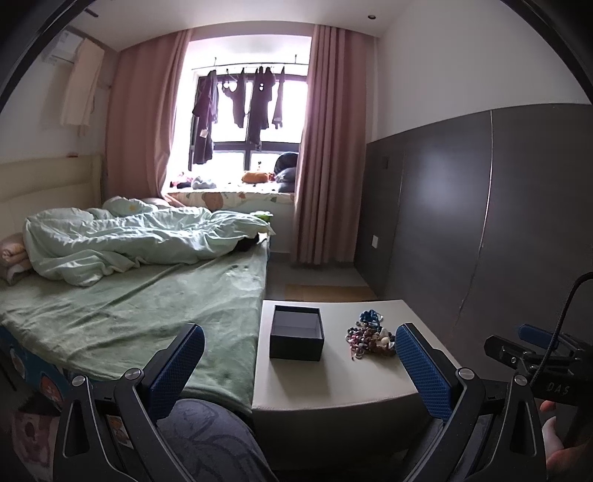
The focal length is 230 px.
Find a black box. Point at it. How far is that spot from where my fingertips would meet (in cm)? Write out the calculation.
Where the fingertips would meet: pixel (297, 317), depth ≈ 13.1 cm
Black box: pixel (297, 337), depth ≈ 41.1 cm
Ahead = object depth − fingertip depth = 41.1 − 13.1 = 28.0 cm
Right of the fingertips ≈ -0.1 cm
Down from the fingertips ≈ 11.4 cm
Distance = √(ahead² + right² + down²) = √(28.0² + (-0.1)² + 11.4²) = 30.2 cm
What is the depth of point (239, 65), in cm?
177.6
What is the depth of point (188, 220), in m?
1.32
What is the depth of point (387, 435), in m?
0.37
